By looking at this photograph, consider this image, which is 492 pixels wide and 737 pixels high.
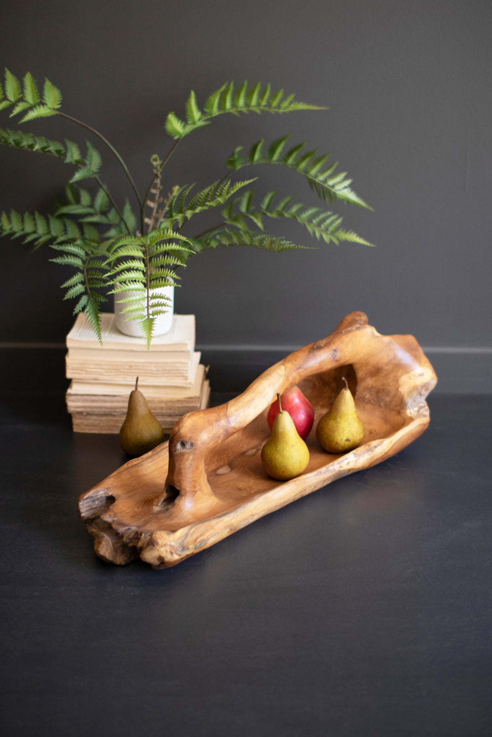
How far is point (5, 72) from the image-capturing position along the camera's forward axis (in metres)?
1.31

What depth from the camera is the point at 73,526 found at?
106 centimetres

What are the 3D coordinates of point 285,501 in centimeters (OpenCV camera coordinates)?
(7, 24, 106)

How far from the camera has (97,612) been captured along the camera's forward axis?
2.83 feet

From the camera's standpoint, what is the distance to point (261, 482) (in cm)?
111

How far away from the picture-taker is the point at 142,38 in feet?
4.42

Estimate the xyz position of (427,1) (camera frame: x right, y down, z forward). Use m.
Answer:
(0.42, -0.85, 1.35)

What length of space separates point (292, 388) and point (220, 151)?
641 mm

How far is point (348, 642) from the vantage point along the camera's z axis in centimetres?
82

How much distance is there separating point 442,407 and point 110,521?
1.00m

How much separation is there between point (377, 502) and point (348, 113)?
3.05ft

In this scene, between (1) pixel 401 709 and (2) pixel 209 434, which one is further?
(2) pixel 209 434

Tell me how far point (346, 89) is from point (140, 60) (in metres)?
0.49

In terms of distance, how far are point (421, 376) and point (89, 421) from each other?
0.78 meters

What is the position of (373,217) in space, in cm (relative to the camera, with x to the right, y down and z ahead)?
(33, -39, 151)

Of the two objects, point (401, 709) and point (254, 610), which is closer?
point (401, 709)

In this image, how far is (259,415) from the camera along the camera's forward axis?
129 cm

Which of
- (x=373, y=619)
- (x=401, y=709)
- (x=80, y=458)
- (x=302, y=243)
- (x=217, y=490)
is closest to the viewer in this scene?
(x=401, y=709)

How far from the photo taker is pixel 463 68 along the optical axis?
1.40 metres

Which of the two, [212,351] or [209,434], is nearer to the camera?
[209,434]

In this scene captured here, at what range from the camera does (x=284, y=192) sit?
1.48 meters

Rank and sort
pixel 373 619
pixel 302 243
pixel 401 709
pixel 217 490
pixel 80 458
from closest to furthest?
1. pixel 401 709
2. pixel 373 619
3. pixel 217 490
4. pixel 80 458
5. pixel 302 243

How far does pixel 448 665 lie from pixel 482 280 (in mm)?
1097
